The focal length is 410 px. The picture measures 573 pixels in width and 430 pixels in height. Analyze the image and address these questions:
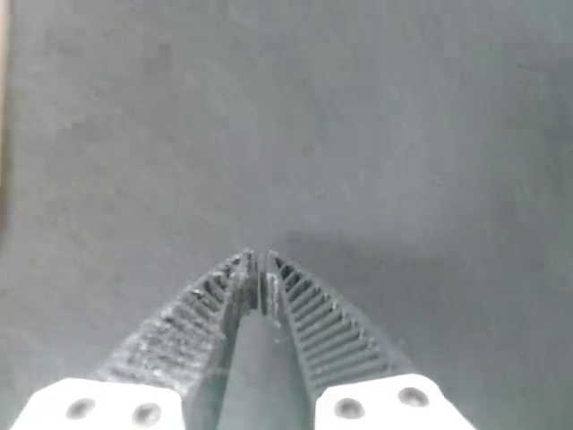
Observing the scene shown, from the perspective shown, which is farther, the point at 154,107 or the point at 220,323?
the point at 154,107

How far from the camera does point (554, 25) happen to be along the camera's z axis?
5.83 inches

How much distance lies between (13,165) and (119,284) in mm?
57

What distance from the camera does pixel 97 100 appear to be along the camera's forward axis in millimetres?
146

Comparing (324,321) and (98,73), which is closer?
(324,321)

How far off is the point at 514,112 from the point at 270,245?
0.098 m

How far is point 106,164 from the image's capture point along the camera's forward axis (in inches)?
5.66

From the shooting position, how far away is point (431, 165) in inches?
5.64

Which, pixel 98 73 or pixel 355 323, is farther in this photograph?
pixel 98 73

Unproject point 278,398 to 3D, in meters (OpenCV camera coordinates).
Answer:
(-0.001, 0.063, 0.134)

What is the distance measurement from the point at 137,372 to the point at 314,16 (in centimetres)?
12.9

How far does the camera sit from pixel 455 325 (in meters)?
0.137

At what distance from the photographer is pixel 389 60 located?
147mm

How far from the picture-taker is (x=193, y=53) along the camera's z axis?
148mm

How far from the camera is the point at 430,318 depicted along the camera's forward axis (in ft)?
0.451

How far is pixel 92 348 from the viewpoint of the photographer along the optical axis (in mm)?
136

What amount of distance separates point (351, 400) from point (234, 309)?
0.041 metres

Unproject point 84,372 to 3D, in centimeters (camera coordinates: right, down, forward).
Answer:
(-6.5, 5.4, 13.5)

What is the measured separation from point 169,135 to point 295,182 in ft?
0.156

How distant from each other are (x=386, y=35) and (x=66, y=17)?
0.117 meters

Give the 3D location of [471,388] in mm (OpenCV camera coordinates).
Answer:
(63, 60, 135)
